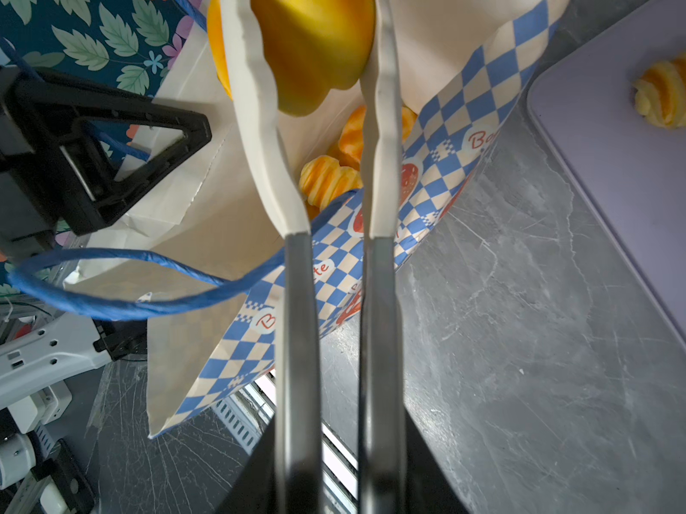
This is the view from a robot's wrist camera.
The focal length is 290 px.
- the flat lilac tray @ (x=643, y=200) depth (from camera) (centimeters): 31.2
- the spot at (x=341, y=458) depth (centimeters): 41.6
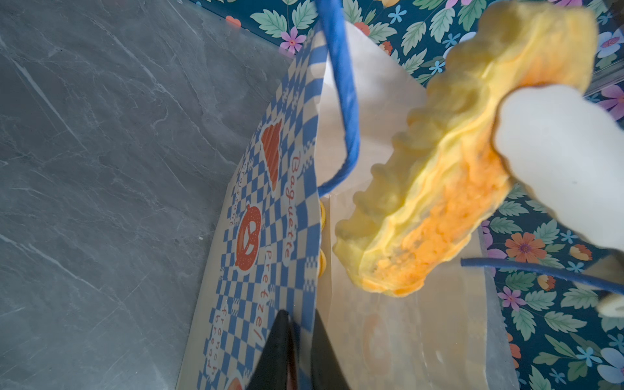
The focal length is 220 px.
- the spot at (x=437, y=25) depth (from camera) (centimeters): 47.3
- the spot at (x=396, y=53) depth (centimeters): 52.9
